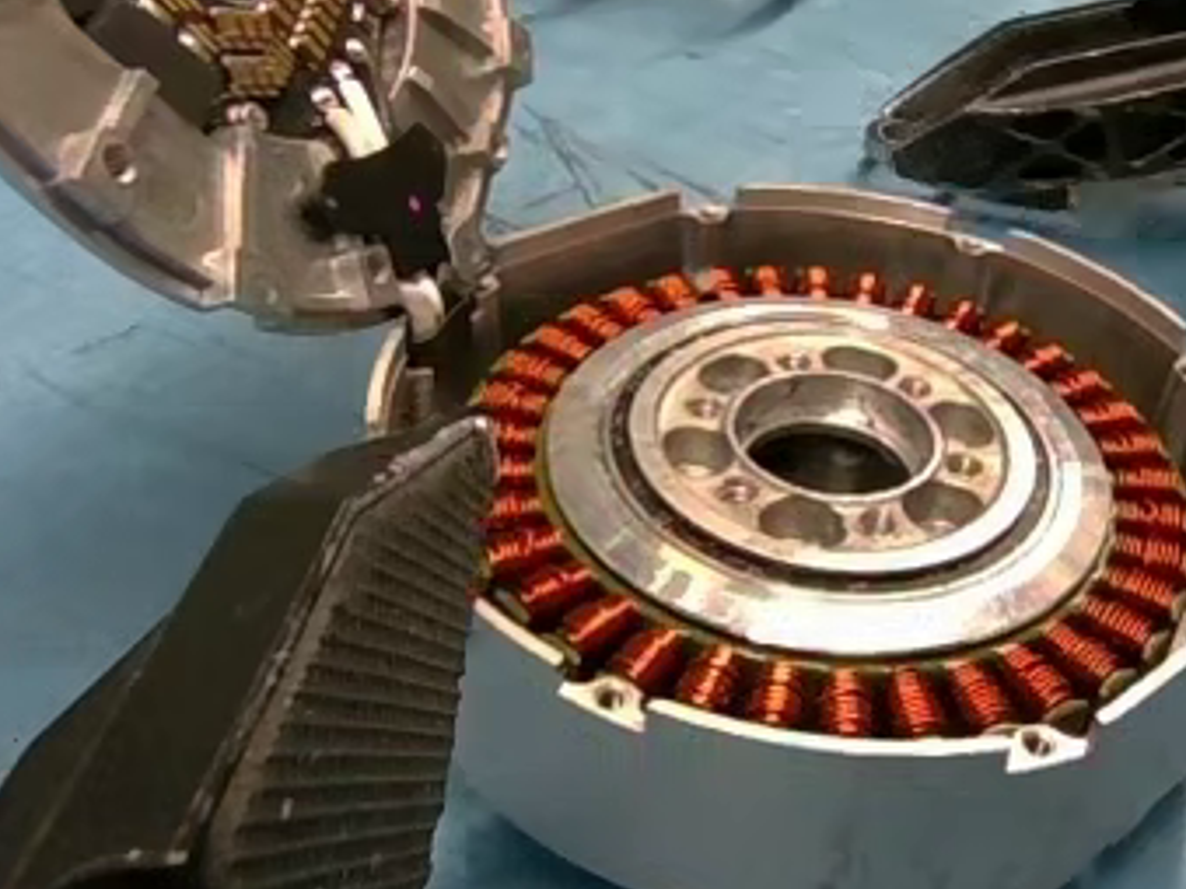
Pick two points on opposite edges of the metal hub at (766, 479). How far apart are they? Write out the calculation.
Real size ~ 5.9 cm
Opposite edges: (551, 479), (1107, 479)
Apparent size = 1107 - 551 = 556 px
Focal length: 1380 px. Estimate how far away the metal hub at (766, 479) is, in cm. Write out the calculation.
Depth = focal length * real size / apparent size = 1380 * 5.9 / 556 = 14.6 cm
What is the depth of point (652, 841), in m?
0.116
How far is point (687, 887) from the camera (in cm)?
11.8
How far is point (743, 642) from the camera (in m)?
0.124
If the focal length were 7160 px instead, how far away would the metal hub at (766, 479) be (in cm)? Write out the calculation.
Depth = focal length * real size / apparent size = 7160 * 5.9 / 556 = 76.0 cm
